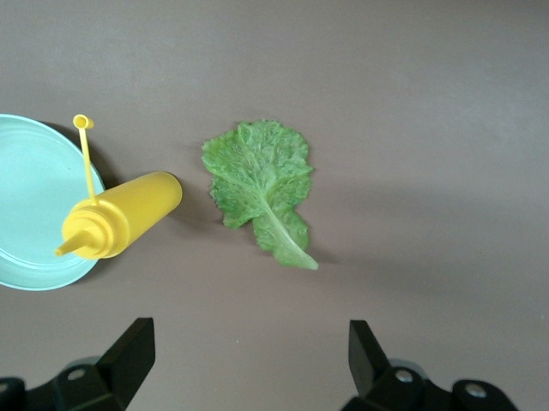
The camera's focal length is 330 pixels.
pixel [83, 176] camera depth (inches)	14.5
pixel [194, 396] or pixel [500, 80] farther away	pixel [194, 396]
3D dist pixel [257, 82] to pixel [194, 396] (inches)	16.2
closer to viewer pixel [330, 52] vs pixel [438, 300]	pixel [330, 52]
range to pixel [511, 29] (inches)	13.0
